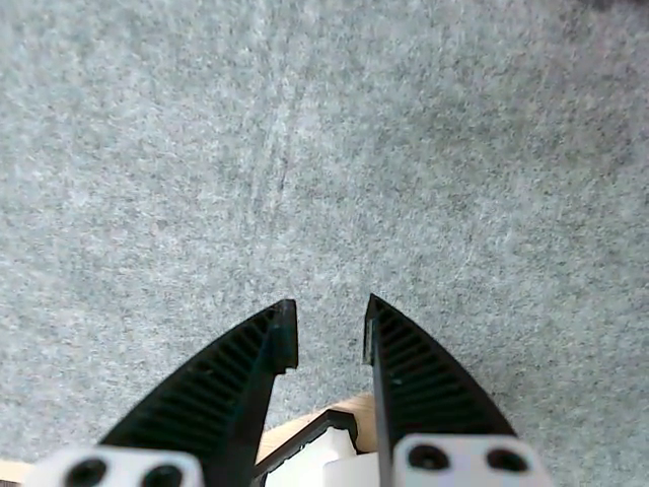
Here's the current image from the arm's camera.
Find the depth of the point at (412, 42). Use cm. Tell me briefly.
The point at (412, 42) sits about 15.7 cm away.
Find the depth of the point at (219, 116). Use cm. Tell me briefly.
The point at (219, 116) sits about 16.7 cm away.
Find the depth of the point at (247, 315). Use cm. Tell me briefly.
The point at (247, 315) sits about 20.3 cm away.
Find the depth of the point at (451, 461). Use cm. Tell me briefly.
The point at (451, 461) sits about 7.1 cm away.
